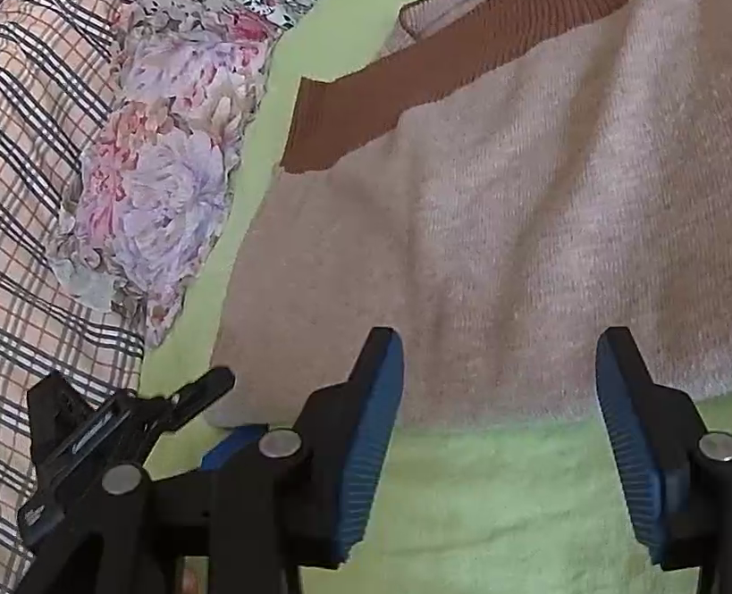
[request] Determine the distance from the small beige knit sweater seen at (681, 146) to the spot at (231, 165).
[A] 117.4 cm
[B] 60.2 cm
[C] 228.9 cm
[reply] B
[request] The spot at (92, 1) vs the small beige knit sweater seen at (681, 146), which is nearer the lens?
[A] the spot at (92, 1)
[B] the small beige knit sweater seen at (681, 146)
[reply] B
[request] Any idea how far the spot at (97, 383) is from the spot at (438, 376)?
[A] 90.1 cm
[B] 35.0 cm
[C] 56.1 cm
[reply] C
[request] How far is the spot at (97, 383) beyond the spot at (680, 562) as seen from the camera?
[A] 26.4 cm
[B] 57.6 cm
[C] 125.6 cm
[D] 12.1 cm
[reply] B
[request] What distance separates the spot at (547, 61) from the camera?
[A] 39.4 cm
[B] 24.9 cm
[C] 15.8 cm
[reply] B
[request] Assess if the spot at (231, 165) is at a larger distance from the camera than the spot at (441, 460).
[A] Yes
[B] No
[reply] A
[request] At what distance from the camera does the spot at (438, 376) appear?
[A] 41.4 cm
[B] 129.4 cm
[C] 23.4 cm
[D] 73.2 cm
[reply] C
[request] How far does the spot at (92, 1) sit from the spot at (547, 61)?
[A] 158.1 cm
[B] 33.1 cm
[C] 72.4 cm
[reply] C
